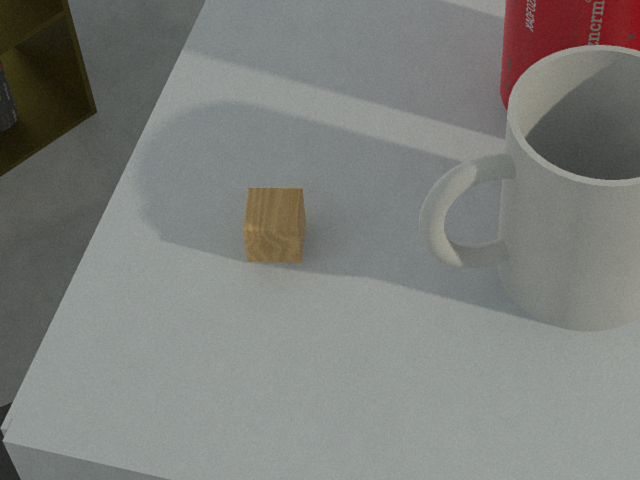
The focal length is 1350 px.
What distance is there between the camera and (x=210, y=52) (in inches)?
26.62

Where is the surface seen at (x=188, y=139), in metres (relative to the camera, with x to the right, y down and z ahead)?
(-0.062, -0.048, 0.640)

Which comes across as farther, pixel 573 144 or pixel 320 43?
pixel 320 43

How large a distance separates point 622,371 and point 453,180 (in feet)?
0.360

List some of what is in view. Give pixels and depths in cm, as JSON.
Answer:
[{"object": "block", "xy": [274, 225], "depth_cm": 57.4}]

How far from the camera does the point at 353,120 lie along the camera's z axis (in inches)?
25.27

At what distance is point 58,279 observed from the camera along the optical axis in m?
2.127

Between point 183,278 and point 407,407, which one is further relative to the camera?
point 183,278

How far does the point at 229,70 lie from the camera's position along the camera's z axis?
26.27 inches

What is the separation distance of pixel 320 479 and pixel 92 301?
5.23 inches

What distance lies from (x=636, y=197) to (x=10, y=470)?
27.64 inches

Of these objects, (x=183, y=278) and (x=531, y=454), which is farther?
(x=183, y=278)

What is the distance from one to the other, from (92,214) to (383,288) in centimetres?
167.5

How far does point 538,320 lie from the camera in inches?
22.26

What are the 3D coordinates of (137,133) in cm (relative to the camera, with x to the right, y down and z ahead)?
(-31.2, -18.2, 231.2)

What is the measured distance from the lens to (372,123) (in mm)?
640

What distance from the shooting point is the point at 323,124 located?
64.1 cm

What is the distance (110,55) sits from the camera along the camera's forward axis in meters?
2.435
